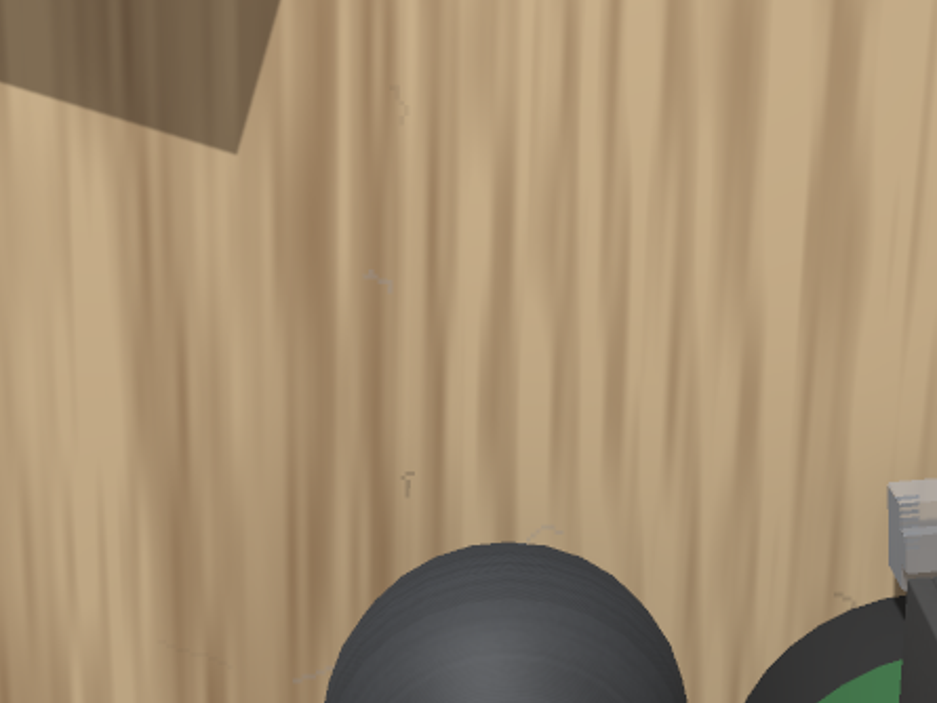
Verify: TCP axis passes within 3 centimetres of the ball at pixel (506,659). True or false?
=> True.
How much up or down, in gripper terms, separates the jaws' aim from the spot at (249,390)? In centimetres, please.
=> 0.2 centimetres up.
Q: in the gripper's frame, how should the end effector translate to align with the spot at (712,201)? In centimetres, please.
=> 3.2 centimetres right, 2.5 centimetres up.
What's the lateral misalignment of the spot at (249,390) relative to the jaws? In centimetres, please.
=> 2.6 centimetres left.
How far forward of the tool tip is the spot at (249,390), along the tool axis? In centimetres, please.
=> About 6.0 centimetres.
